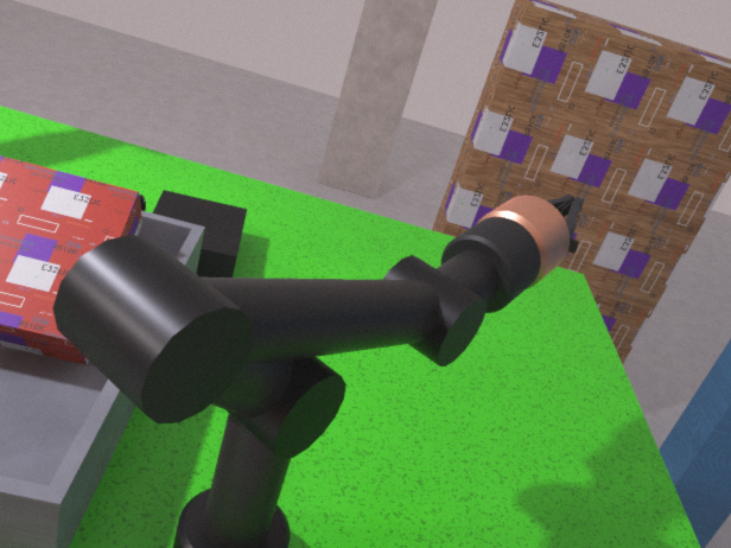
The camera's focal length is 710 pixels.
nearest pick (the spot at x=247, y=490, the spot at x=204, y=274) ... The spot at x=247, y=490.
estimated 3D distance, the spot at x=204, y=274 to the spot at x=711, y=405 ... 148 centimetres.
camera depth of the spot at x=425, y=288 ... 51 centimetres.
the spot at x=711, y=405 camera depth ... 180 centimetres.
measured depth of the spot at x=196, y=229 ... 77 centimetres.
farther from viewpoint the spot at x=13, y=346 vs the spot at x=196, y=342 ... The spot at x=13, y=346.
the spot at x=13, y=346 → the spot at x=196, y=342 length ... 42 centimetres.
